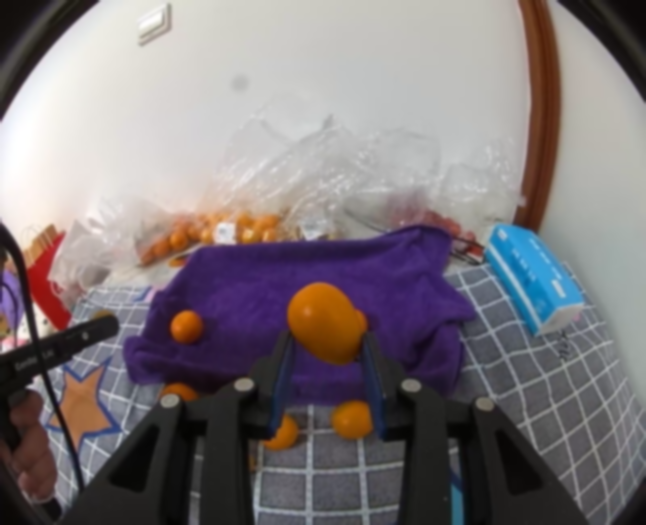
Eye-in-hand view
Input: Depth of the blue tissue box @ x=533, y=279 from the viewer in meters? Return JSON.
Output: {"value_m": 0.218}
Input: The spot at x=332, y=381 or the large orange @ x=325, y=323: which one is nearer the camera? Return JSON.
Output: {"value": "large orange @ x=325, y=323"}
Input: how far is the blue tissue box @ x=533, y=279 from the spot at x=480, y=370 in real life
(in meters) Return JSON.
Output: {"value_m": 0.128}
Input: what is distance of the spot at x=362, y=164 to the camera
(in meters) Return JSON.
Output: {"value_m": 0.254}
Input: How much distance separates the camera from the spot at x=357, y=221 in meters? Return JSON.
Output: {"value_m": 0.368}
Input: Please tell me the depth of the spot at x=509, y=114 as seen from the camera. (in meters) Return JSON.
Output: {"value_m": 0.330}
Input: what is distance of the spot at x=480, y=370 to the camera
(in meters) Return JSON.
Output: {"value_m": 0.200}
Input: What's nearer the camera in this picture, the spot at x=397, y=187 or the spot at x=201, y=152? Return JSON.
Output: {"value": "spot at x=397, y=187"}
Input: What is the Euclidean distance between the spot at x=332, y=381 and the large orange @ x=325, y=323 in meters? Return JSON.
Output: {"value_m": 0.102}
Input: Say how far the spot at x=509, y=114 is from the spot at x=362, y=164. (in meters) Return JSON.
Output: {"value_m": 0.409}
